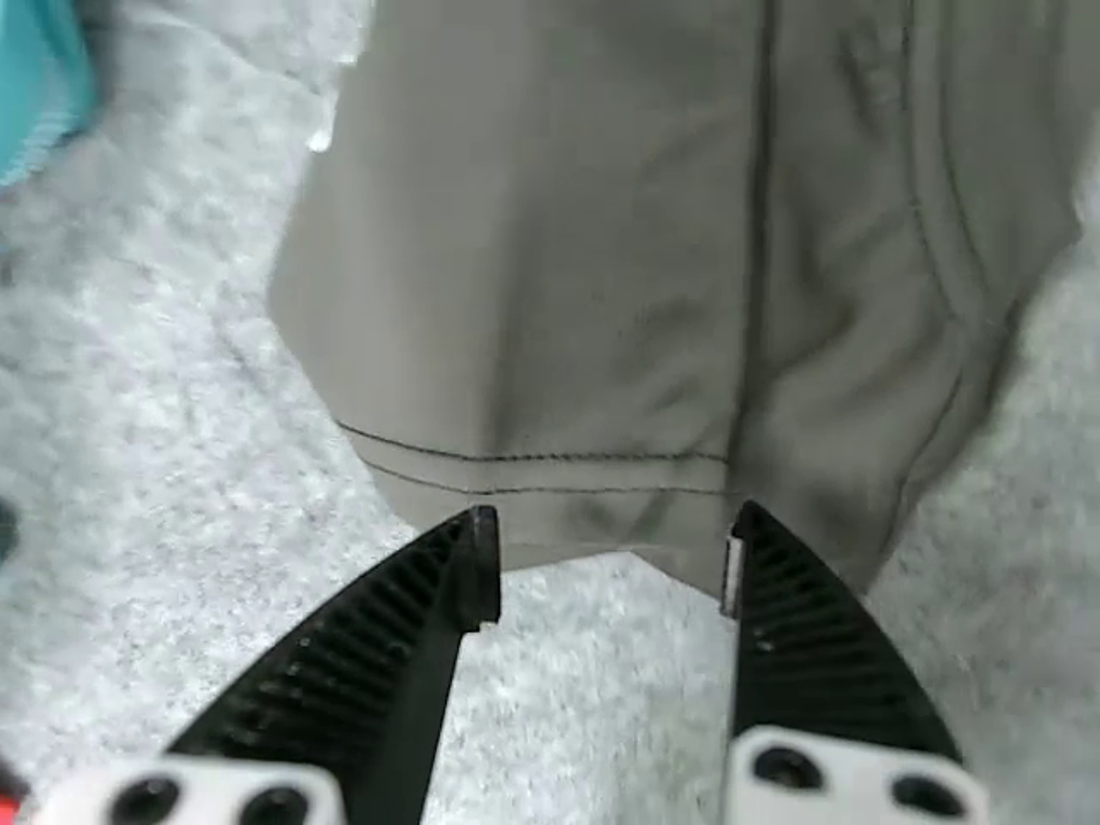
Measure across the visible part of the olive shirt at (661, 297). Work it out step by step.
Real size: about 16.1 cm
Endpoints: (270, 297), (1030, 297)
Size in the image = 1030 - 270 = 760 px
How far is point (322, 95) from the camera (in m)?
0.167
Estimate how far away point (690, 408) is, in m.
0.153
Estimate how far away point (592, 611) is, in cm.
18.8
